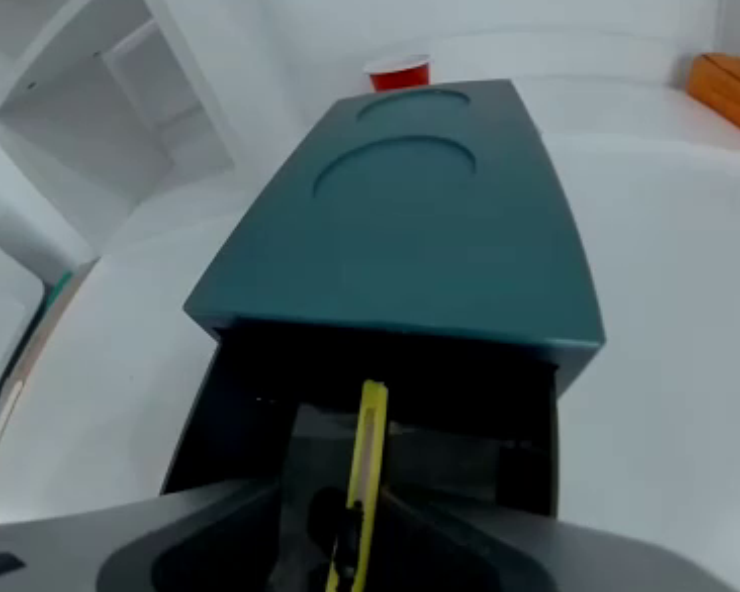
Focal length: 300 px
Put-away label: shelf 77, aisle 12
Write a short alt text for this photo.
A gripper holds a slim yellow object at the open, dark front of a teal unit on a white surface.

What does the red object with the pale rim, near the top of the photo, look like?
It looks like a small red cup or tub.

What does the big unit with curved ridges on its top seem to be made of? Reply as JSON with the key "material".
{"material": "plastic"}

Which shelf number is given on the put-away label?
Shelf 77

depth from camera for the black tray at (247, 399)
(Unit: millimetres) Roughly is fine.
About 132 millimetres.

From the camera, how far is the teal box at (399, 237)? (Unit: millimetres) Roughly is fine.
About 109 millimetres.

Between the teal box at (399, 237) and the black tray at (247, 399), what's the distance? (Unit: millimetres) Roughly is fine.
About 101 millimetres.

